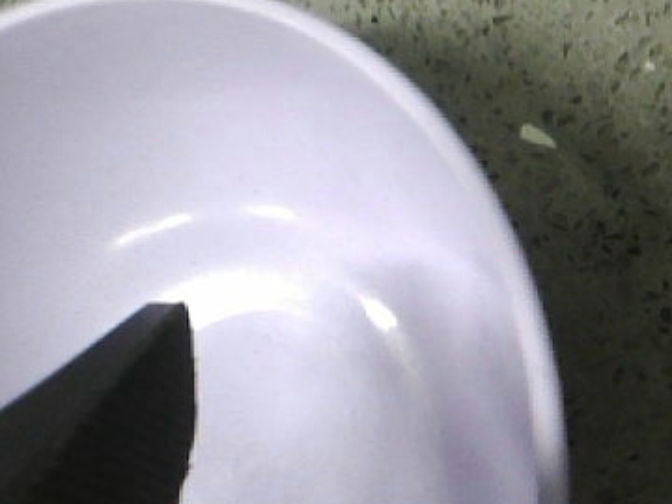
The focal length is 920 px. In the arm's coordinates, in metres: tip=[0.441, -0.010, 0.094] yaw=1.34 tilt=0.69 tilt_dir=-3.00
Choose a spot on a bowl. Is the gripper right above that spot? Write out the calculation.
Bowl: pixel (116, 148)
Spot straight below the gripper: (488, 374)
Error right in the picture ≈ -0.069 m
Error up in the picture ≈ 0.038 m
Picture right, in the arm's axes = (cos(yaw), sin(yaw)) = (cos(1.34), sin(1.34)) = (0.229, 0.973)
Picture up, in the arm's axes = (-sin(yaw), cos(yaw)) = (-0.973, 0.229)
Move = error right · picture right + error up · picture up = -0.069 · (0.229, 0.973) + 0.038 · (-0.973, 0.229) = (-0.053, -0.058) m
Target = tip + move = (0.441, -0.010) + (-0.053, -0.058) = (0.388, -0.068) m
Length of the move = √((-0.053)² + (-0.058)²) = 0.079 m
Lined up (within 0.02 m)? 0.079 ≥ 0.02, so no
